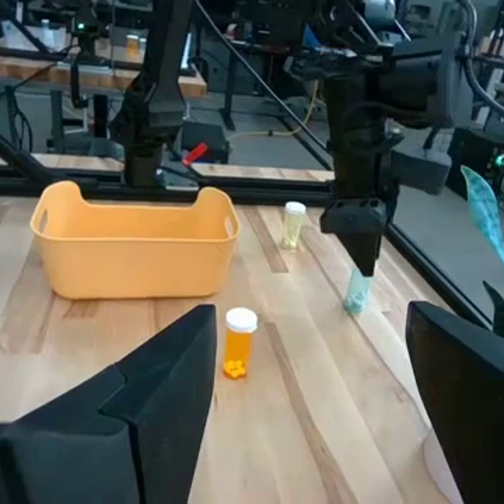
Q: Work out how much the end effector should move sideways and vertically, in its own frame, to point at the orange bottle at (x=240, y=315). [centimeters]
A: 4.4 to the left and 13.0 down
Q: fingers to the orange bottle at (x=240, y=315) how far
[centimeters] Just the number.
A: 27.7
